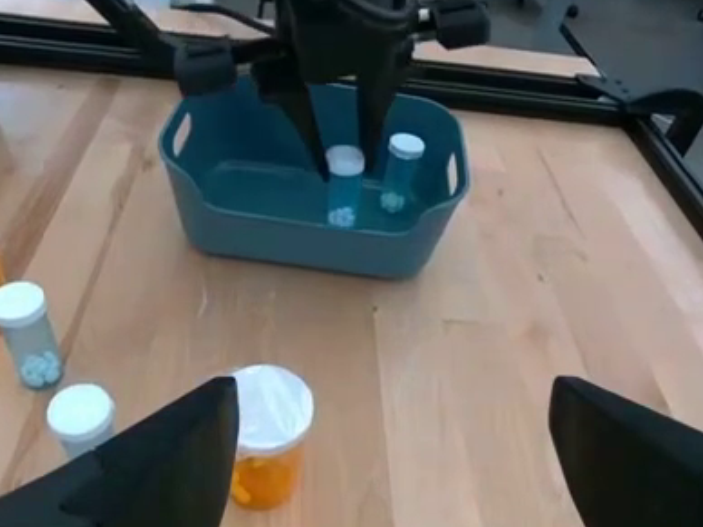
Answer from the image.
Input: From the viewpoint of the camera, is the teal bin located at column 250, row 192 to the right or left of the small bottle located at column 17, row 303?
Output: Right.
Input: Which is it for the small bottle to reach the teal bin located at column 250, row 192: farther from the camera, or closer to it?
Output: Farther.
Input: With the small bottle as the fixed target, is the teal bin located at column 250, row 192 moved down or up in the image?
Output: Down.
